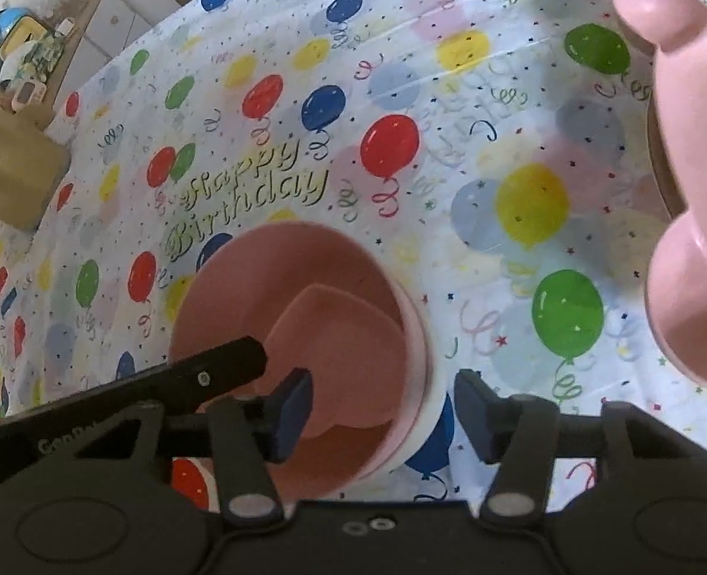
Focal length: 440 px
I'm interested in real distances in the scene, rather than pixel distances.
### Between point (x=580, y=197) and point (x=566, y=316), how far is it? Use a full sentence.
Point (x=566, y=316) and point (x=580, y=197) are 6.9 cm apart.

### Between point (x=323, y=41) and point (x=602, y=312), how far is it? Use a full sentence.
Point (x=602, y=312) and point (x=323, y=41) are 32.7 cm apart.

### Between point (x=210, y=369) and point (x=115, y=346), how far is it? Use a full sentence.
Point (x=115, y=346) and point (x=210, y=369) are 25.2 cm apart.

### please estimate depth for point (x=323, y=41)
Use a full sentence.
Point (x=323, y=41) lies at roughly 35.8 cm from the camera.

